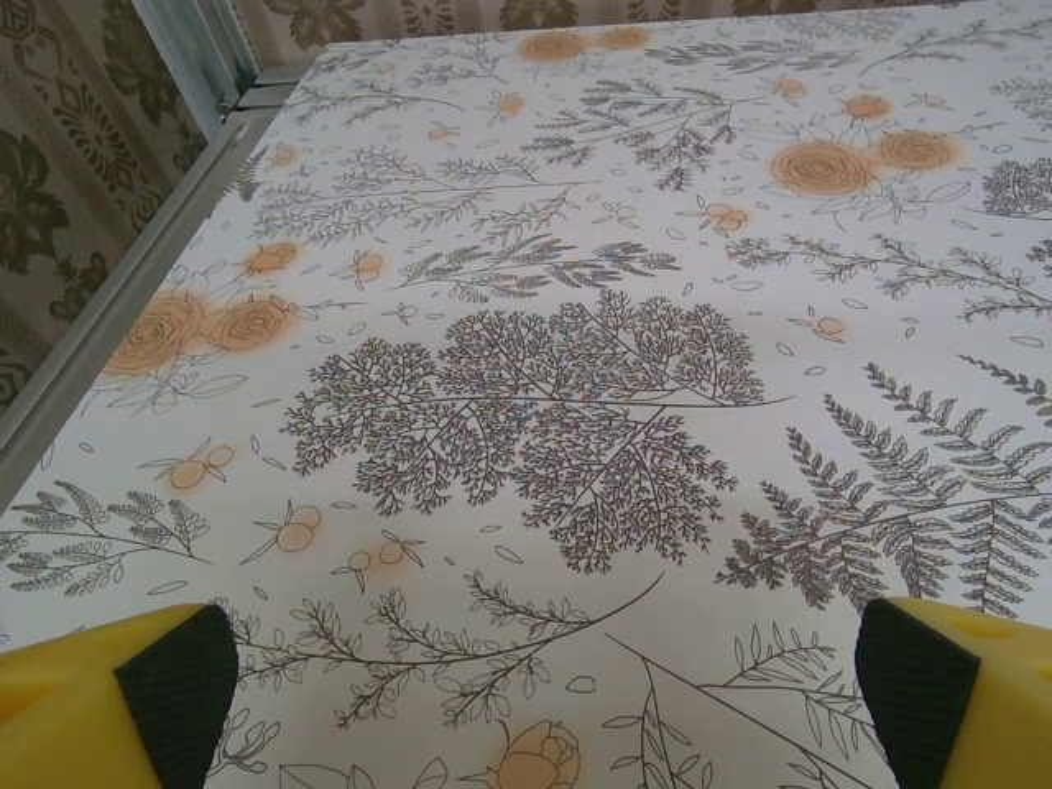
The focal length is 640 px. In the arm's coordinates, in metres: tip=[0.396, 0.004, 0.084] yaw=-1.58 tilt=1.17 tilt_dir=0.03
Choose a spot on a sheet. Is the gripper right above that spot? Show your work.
Sheet: pixel (576, 362)
Going straight down, the gripper lands at: (572, 743)
Error right in the image ≈ 0.006 m
Error up in the image ≈ 0.115 m
Image right, in the arm's axes = (cos(yaw), sin(yaw)) = (cos(-1.58), sin(-1.58)) = (-0.009, -1.000)
Image up, in the arm's axes = (-sin(yaw), cos(yaw)) = (1.000, -0.009)
Move = error right * image right + error up * image up = 0.006 * (-0.009, -1.000) + 0.115 * (1.000, -0.009) = (0.115, -0.007) m
New position = tip + move = (0.396, 0.004) + (0.115, -0.007) = (0.511, -0.003) m
Length of the move = sqrt(0.115^2 + (-0.007)^2) = 0.115 m
Lined up (within 0.02 m)? 0.115 >= 0.02, so no
